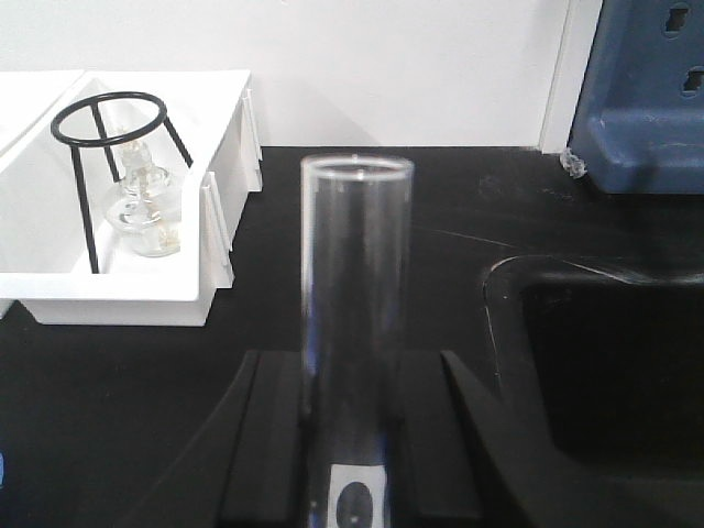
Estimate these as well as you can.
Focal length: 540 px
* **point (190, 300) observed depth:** 35.9 cm
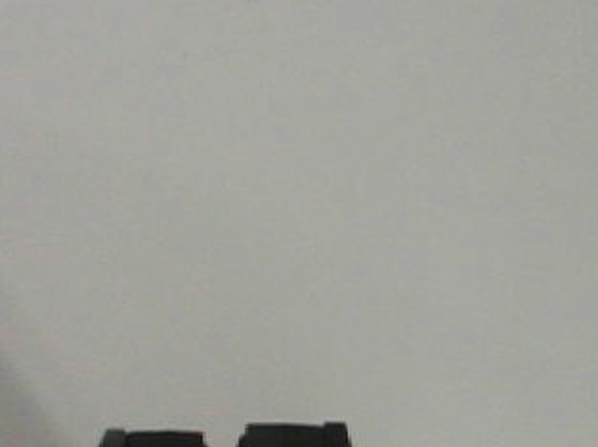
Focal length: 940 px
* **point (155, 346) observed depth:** 82.7 cm
